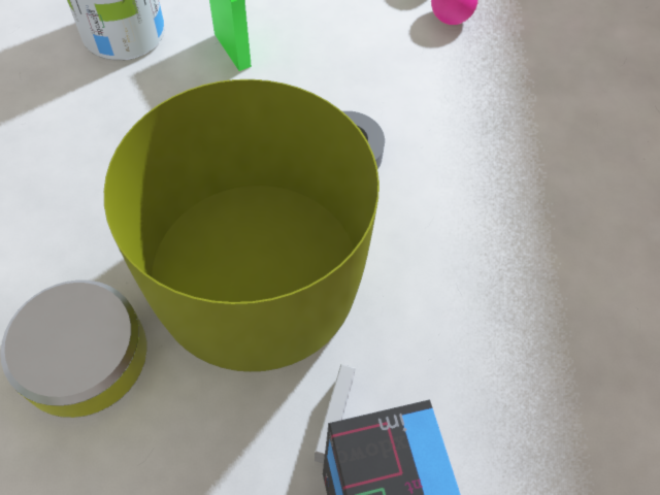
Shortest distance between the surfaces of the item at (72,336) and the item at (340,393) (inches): 5.0 in
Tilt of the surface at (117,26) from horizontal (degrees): 90 degrees
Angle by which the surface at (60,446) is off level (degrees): 0 degrees
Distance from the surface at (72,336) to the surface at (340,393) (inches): 6.8 in
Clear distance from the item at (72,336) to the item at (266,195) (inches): 0.4 in
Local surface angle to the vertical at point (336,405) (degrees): 90 degrees
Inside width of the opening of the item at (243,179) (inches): 6.1 in
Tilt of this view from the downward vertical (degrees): 30 degrees
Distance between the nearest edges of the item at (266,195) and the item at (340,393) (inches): 0.8 in
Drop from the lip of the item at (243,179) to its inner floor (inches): 4.3 in
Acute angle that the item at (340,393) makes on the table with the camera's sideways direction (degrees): 74 degrees
